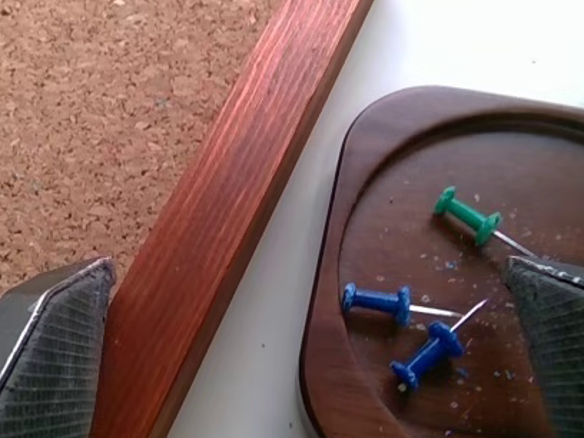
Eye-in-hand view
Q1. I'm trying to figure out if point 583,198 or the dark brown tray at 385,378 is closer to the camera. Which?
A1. Going with the dark brown tray at 385,378.

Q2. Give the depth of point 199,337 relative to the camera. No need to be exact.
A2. Around 10 centimetres.

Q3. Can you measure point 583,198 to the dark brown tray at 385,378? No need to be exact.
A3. About 6 centimetres, straight-line.

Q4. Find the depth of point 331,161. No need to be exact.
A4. It's roughly 14 centimetres from the lens.

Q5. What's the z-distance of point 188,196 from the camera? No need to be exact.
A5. Roughly 12 centimetres.

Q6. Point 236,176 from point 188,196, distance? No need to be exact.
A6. Close to 1 centimetre.

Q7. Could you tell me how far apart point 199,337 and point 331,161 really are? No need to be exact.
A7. I get 6 centimetres.

